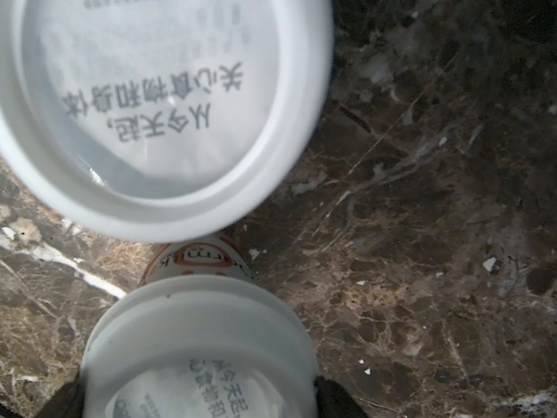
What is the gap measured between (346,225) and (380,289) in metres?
0.04

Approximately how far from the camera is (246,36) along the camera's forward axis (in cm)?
6.2

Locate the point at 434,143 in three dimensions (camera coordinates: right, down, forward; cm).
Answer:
(6.4, -2.6, 16.4)

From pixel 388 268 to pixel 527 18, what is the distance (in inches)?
4.22

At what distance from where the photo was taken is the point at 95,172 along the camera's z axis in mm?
66

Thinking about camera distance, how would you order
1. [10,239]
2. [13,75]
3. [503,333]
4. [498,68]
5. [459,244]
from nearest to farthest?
[13,75]
[10,239]
[498,68]
[459,244]
[503,333]

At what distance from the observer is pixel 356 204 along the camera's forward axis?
0.17 m

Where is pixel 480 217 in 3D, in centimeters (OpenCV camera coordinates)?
(9.0, 0.4, 18.3)

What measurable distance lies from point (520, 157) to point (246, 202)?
15.1cm

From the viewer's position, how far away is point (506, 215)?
18.6 centimetres

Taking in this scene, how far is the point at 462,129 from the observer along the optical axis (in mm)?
165

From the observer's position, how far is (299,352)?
0.08 meters

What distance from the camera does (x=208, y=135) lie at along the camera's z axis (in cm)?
7.0

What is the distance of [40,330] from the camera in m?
0.15

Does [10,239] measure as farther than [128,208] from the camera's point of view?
Yes

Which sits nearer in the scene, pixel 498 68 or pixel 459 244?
pixel 498 68

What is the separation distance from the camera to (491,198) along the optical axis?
0.18 m

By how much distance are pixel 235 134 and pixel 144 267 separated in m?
0.11

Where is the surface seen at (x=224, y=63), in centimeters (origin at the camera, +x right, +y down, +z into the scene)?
(-1.1, -2.7, 6.4)

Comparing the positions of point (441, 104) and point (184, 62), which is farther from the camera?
point (441, 104)

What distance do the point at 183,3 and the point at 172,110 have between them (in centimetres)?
1.9

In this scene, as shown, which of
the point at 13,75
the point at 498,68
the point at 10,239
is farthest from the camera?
the point at 498,68

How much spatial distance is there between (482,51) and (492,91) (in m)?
0.02
